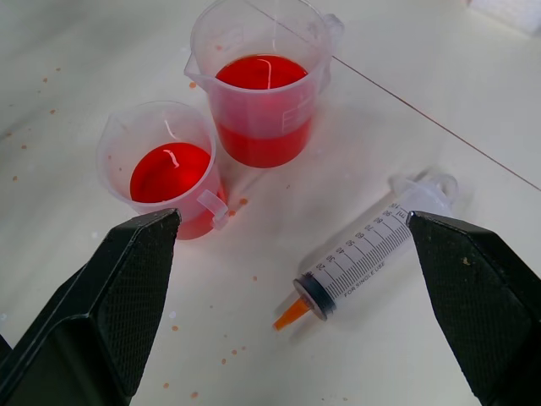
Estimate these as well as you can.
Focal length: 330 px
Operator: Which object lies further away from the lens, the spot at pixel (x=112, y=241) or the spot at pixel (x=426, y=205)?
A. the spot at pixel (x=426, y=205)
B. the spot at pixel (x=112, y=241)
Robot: A
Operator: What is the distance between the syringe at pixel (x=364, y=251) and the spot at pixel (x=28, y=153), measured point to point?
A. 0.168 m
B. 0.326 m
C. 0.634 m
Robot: B
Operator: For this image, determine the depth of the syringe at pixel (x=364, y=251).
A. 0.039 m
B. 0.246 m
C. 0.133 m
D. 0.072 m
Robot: B
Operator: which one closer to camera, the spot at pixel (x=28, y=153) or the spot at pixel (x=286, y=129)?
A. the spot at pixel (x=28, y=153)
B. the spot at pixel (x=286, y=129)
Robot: B
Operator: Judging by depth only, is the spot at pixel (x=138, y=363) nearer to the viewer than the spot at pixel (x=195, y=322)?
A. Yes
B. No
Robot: A
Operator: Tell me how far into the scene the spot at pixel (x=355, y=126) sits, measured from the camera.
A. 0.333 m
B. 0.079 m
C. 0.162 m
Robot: A
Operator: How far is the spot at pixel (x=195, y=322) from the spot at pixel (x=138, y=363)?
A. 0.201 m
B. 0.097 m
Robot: A
